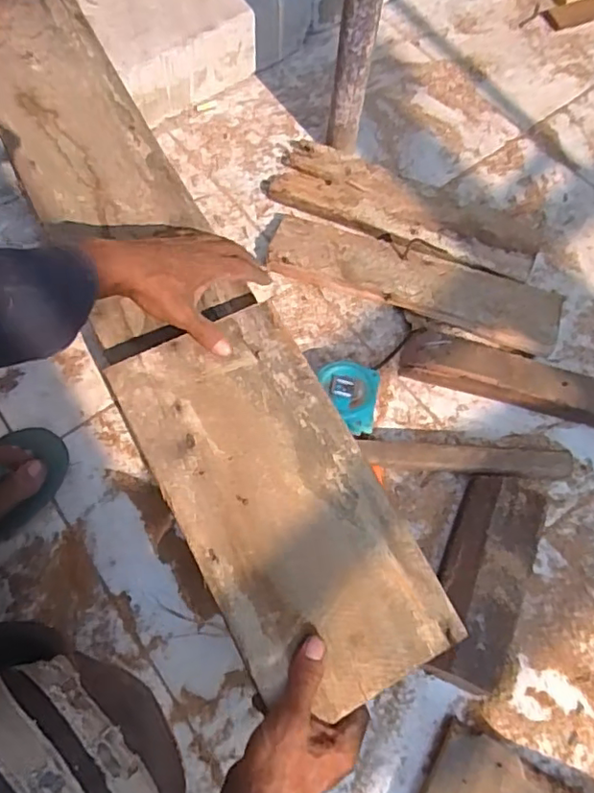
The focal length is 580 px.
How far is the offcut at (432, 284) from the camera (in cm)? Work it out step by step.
Edge pixels: (271, 238), (559, 329)
Actual size ≈ 36.7 cm
Apparent size = √((559 − 271)² + (329 − 238)²) = 302 px
Distance = focal length × actual size / apparent size = 580 × 36.7 / 302 = 70.5 cm
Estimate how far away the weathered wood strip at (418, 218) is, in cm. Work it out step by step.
Edge pixels: (281, 162), (535, 255)
Actual size ≈ 35.1 cm
Apparent size = √((535 − 281)² + (255 − 162)²) = 270 px
Distance = focal length × actual size / apparent size = 580 × 35.1 / 270 = 75.4 cm
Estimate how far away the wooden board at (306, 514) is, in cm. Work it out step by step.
Edge pixels: (179, 339), (380, 694)
Actual size ≈ 34.6 cm
Apparent size = √((380 − 179)² + (694 − 339)²) = 408 px
Distance = focal length × actual size / apparent size = 580 × 34.6 / 408 = 49.2 cm
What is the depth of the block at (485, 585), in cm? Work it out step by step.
Edge pixels: (509, 477), (454, 685)
Actual size ≈ 21.1 cm
Apparent size = √((509 − 454)² + (685 − 477)²) = 215 px
Distance = focal length × actual size / apparent size = 580 × 21.1 / 215 = 56.9 cm
